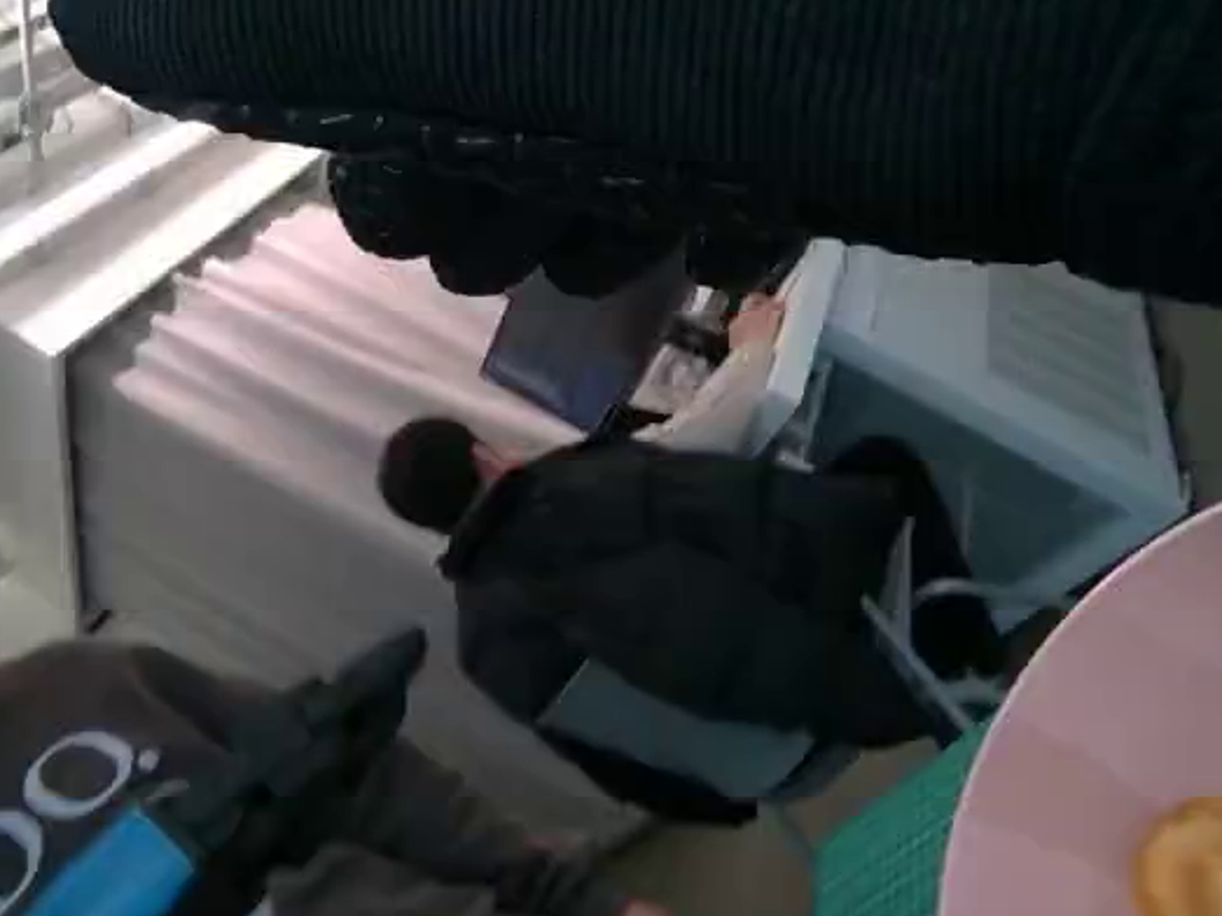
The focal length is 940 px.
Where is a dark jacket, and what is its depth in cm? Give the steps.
Pixel: (711, 578)
Opposite edges: (679, 704), (695, 455)
Span in pixels = sqrt((695 - 679)^2 + (704 - 455)^2) = 250 px
True span ≈ 31.0 cm
Distance from the camera = focal length * true span / span in pixels = 940 * 31.0 / 250 = 116.6 cm
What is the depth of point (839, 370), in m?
1.592
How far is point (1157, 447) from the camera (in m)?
1.513
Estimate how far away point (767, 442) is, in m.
1.333
